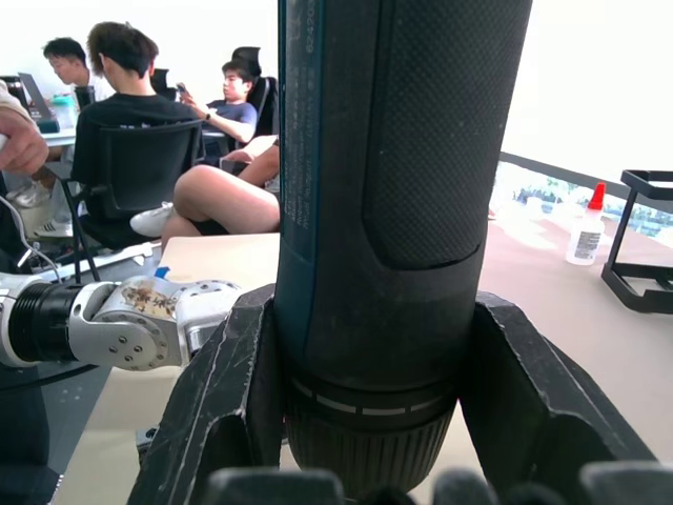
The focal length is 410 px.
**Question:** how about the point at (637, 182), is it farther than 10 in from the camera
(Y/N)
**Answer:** Y

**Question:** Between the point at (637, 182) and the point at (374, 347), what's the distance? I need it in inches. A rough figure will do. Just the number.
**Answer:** 22

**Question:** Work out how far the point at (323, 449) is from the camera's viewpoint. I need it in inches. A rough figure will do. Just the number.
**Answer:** 3

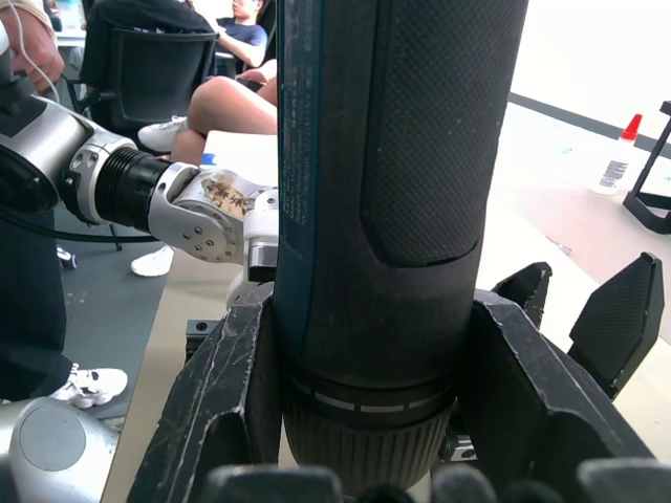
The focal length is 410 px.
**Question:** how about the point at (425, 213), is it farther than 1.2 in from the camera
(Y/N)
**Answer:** Y

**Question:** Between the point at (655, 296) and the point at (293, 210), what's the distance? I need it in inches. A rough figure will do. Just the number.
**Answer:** 6

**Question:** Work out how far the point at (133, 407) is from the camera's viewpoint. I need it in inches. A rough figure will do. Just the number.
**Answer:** 9

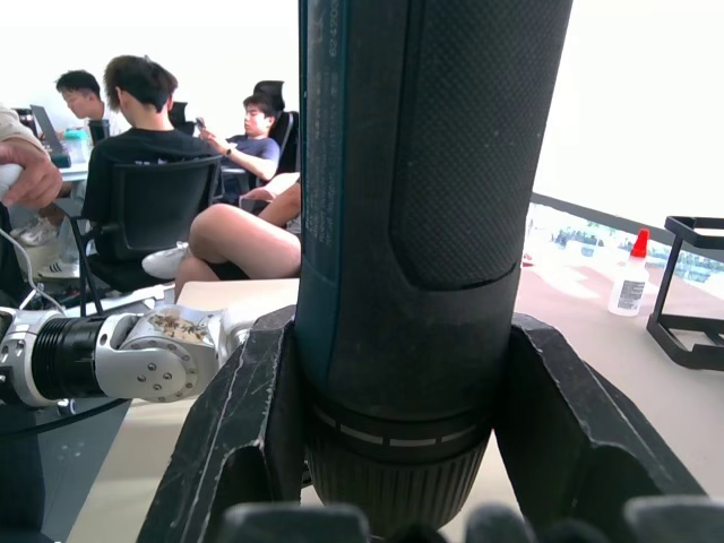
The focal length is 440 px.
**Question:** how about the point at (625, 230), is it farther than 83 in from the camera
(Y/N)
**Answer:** N

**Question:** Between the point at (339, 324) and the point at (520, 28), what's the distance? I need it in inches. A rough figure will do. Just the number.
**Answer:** 2

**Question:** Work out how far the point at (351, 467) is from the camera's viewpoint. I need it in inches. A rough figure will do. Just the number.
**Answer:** 3

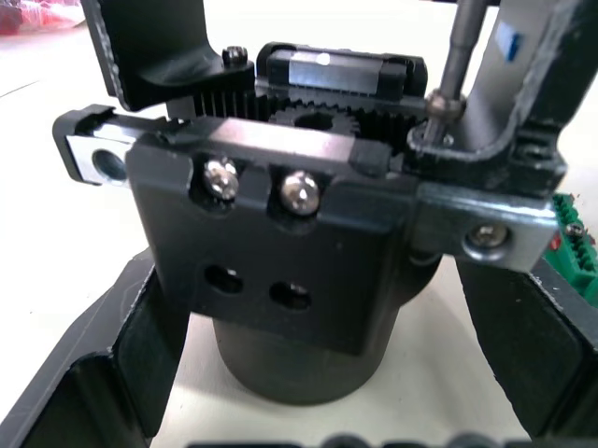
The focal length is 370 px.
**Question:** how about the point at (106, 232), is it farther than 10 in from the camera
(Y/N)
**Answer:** N

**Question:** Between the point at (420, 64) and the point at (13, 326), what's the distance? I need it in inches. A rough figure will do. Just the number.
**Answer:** 5

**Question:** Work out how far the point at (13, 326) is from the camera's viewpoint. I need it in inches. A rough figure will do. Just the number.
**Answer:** 4

